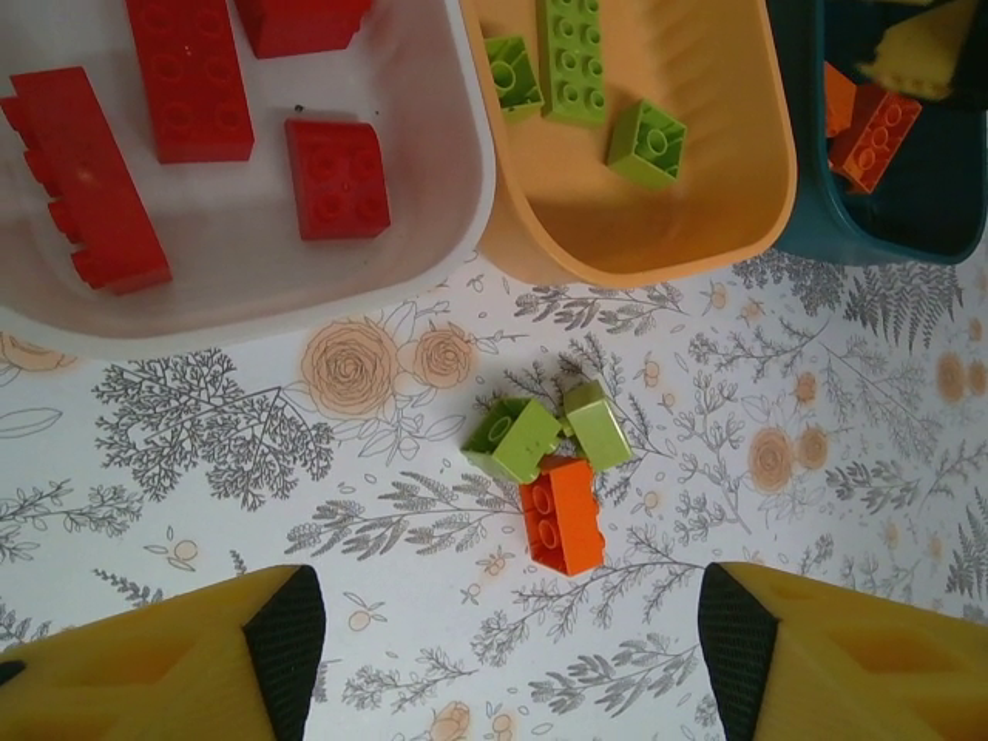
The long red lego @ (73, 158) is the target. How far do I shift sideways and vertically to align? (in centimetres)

13.0 left, then 5.2 up

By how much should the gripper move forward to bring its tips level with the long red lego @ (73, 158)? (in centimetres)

11.9

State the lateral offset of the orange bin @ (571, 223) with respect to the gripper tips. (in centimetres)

3.3 right

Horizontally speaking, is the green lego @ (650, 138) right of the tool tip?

yes

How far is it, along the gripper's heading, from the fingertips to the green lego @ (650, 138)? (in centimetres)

25.7

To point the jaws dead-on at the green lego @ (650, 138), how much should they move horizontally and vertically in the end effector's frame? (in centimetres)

7.4 right, then 4.6 up

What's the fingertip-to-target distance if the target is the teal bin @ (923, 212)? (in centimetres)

43.1

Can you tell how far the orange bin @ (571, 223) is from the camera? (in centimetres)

29.9

